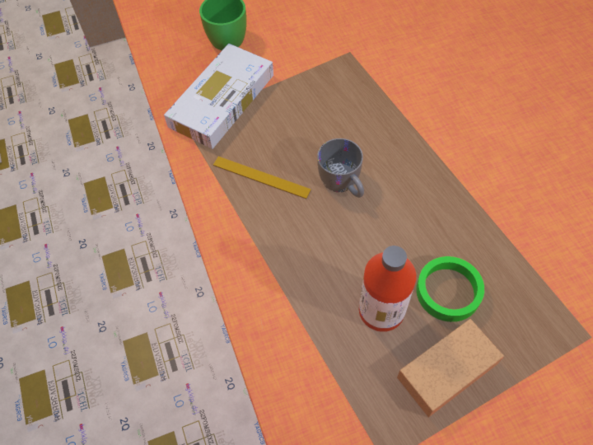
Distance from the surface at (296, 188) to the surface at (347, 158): 10.1 cm
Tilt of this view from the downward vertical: 31 deg
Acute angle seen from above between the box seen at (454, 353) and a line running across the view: 35 deg
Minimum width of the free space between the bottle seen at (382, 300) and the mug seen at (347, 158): 14.9 cm
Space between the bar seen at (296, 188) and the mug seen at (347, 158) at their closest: 2.2 cm
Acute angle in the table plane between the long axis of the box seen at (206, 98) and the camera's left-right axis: 59 deg
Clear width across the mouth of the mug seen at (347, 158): 6.9 cm
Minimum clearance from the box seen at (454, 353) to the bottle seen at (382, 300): 5.7 cm
